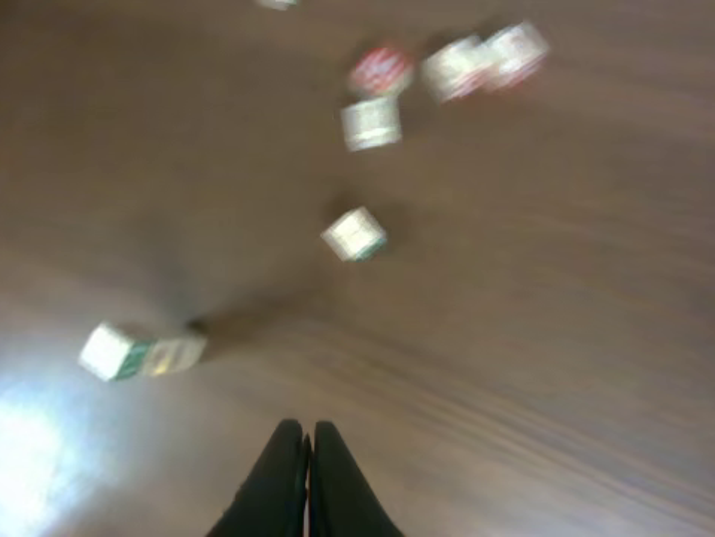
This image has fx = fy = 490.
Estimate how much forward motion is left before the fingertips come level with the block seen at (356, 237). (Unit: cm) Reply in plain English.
29.6 cm forward.

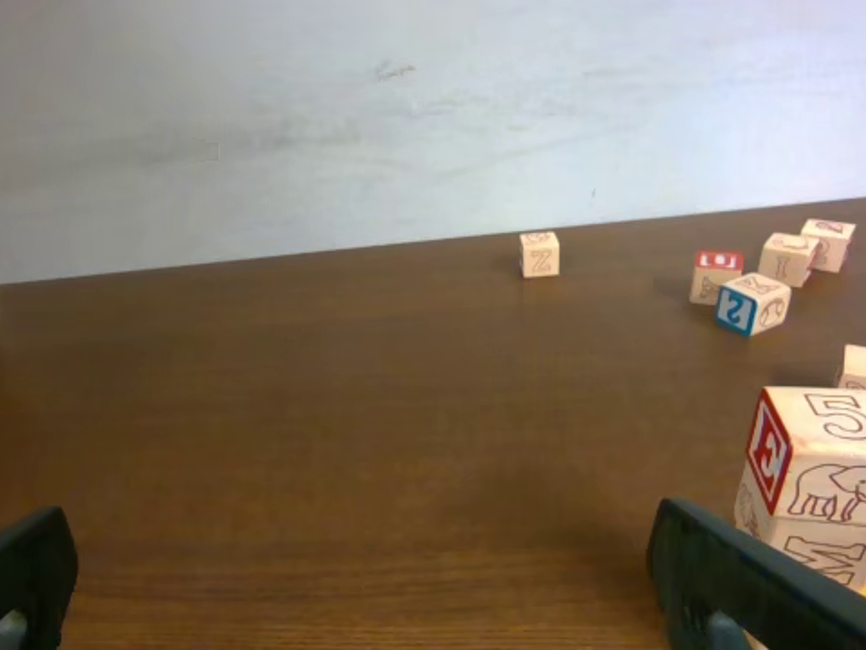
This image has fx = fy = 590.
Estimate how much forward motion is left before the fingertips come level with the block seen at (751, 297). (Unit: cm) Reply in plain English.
28.9 cm forward.

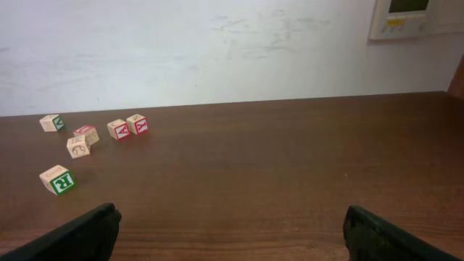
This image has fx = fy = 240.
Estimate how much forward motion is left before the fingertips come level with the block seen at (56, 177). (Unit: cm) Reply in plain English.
21.3 cm forward.

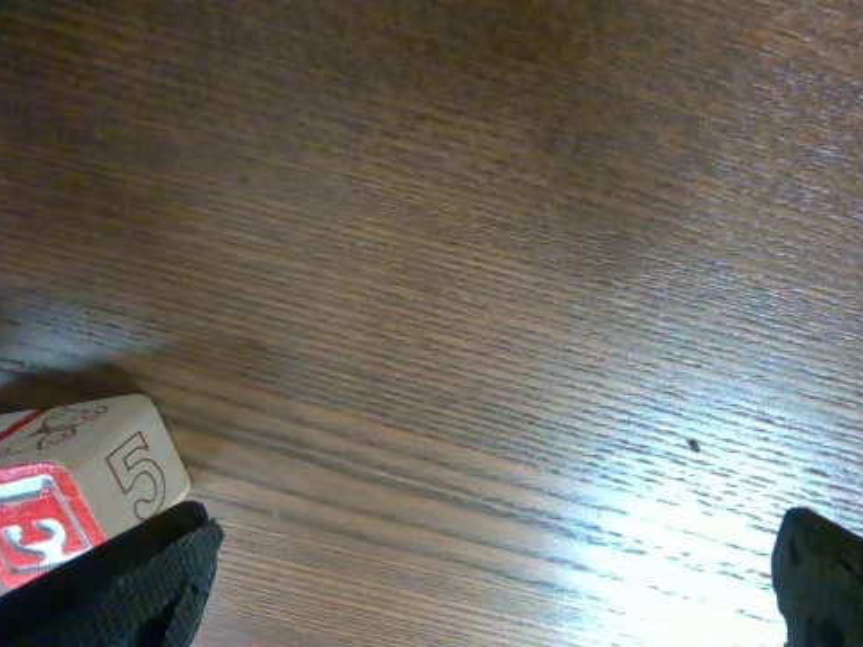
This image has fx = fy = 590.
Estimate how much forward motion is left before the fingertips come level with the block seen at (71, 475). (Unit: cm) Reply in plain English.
2.3 cm forward.

